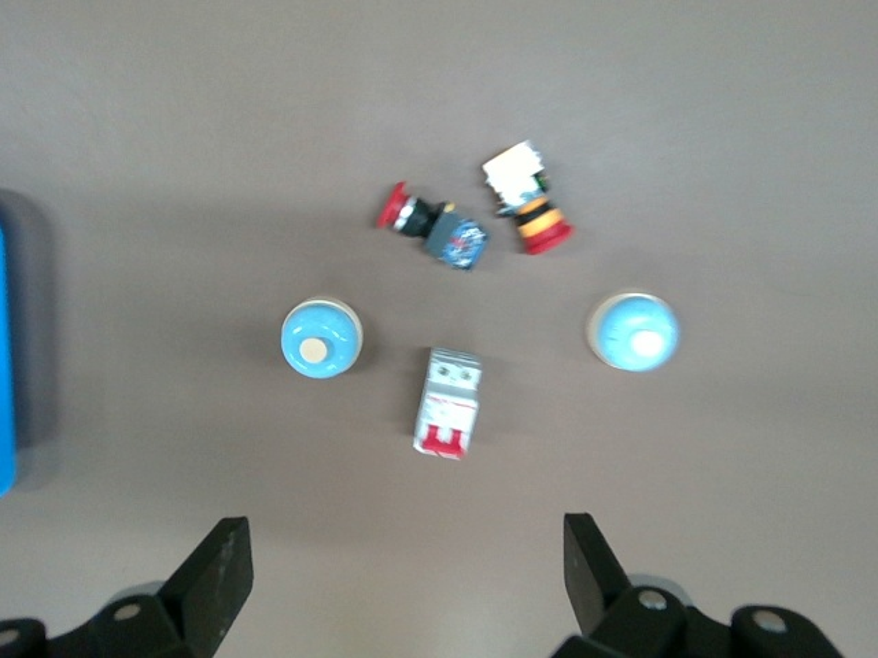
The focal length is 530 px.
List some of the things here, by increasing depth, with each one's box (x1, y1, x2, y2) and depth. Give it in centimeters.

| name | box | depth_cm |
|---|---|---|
| blue plastic object | [281, 297, 362, 378] | 39.6 |
| blue plastic object | [589, 292, 679, 371] | 39.7 |
| blue plastic object | [0, 229, 16, 496] | 42.4 |

